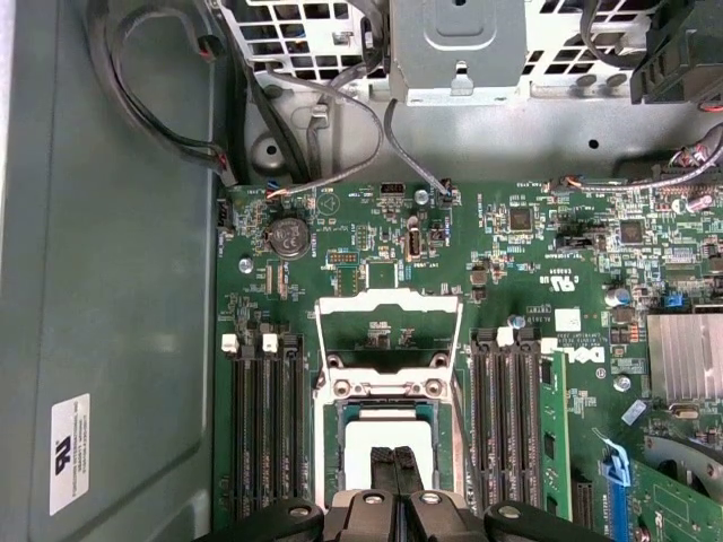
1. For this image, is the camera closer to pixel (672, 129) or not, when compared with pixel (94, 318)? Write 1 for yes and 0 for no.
0
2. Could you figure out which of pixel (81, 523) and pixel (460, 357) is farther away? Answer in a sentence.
My answer is pixel (460, 357).
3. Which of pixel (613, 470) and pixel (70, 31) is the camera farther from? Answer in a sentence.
Pixel (613, 470) is more distant.
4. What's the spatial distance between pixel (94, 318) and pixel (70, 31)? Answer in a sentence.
It comes to 8.6cm.
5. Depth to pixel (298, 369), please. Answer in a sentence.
It's about 23.1cm away.
